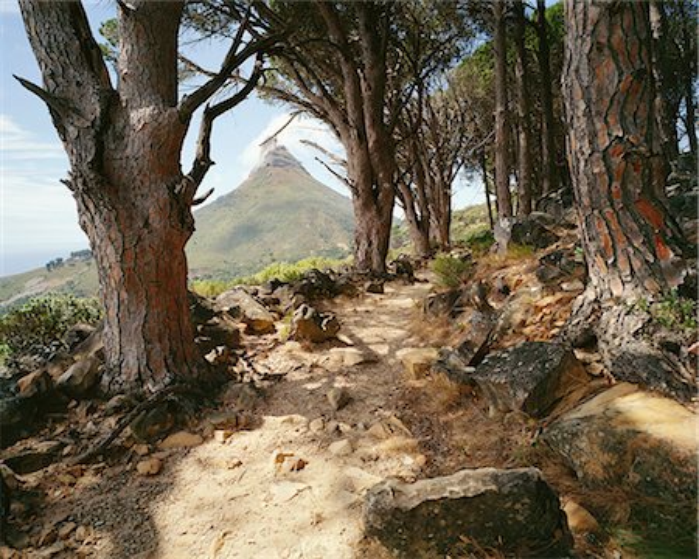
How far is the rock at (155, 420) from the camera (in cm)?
309.2
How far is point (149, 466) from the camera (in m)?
2.697
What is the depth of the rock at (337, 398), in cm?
343.6
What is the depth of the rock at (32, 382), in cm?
335.9
